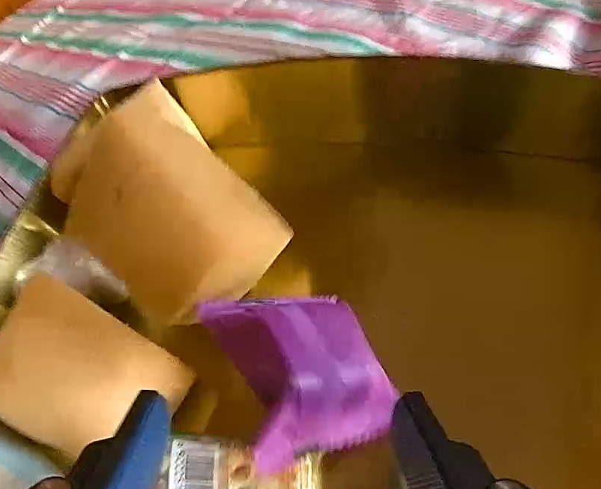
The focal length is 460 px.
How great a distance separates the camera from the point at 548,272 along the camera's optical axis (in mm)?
163

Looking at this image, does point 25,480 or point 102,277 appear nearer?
point 25,480

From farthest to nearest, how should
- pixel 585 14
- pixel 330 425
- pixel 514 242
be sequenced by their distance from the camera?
pixel 585 14 → pixel 514 242 → pixel 330 425

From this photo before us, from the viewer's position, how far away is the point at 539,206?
0.589ft

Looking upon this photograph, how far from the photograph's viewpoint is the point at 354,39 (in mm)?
262

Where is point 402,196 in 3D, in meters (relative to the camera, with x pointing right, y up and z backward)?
(0.044, 0.021, -0.195)

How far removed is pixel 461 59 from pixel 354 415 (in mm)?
145

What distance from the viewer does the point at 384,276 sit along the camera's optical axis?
0.18m

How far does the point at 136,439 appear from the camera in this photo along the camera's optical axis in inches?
3.43

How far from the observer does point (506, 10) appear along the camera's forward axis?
256 millimetres

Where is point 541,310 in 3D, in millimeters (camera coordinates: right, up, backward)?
(91, -23, -156)

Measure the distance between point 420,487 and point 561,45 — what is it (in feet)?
0.83

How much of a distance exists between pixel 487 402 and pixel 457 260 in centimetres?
5.7

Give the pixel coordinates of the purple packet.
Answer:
(303,375)

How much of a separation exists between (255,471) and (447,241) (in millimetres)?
115

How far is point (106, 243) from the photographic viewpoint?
177 mm

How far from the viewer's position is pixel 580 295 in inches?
6.12

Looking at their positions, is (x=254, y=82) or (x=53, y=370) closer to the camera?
(x=53, y=370)
